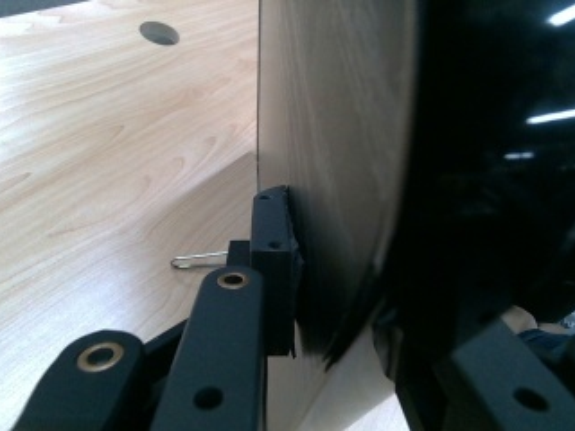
### Okay, how far behind point (547, 60) does point (141, 246) sit in cm?
26.7 cm

### Which one is more in the foreground, point (128, 146) or point (8, 209)?
point (8, 209)

### Estimate the camera's range to point (256, 311). Use cm.
6.9 cm

### Tell me which of point (462, 388) and point (126, 45) is more distant from the lens.
point (126, 45)

### How far apart are point (141, 246) and point (8, 209) in real space, point to point in cm?
10.1 cm

